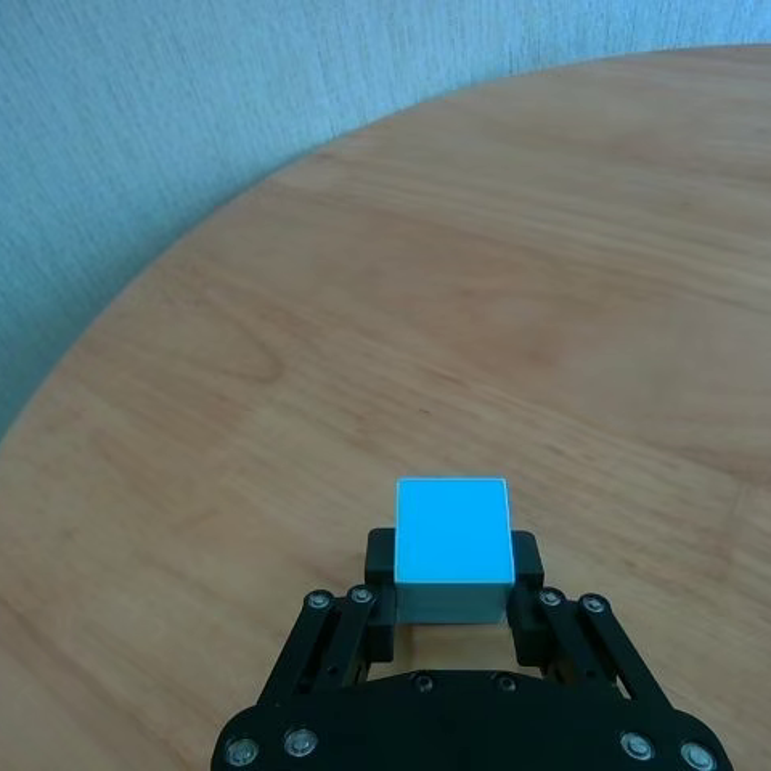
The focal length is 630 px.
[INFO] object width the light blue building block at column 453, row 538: 3.0 cm
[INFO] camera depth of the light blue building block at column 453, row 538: 16.4 cm
